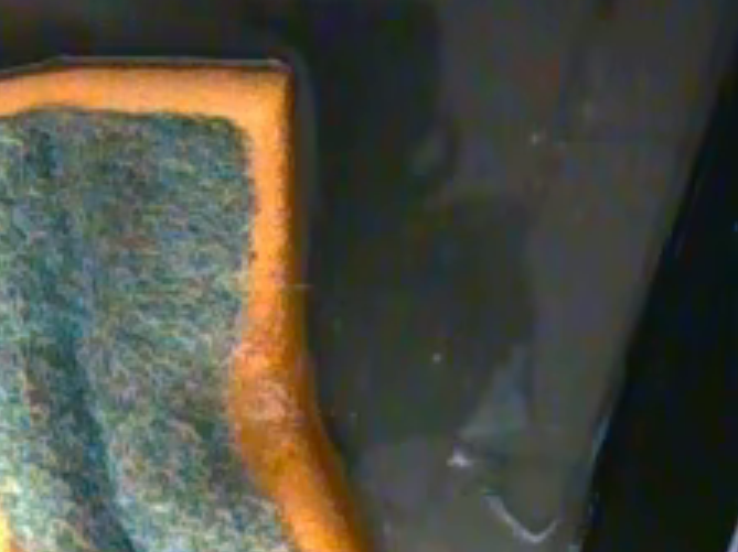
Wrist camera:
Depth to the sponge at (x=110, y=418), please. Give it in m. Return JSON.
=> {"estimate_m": 0.134}
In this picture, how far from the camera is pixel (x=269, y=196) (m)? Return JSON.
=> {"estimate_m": 0.132}
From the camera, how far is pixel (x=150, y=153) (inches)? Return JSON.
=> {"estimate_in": 5.1}
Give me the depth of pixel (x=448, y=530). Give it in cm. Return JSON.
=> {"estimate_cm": 16.8}
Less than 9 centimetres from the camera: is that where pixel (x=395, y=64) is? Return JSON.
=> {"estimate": false}
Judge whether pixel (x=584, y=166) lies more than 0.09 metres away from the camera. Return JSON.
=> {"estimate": true}
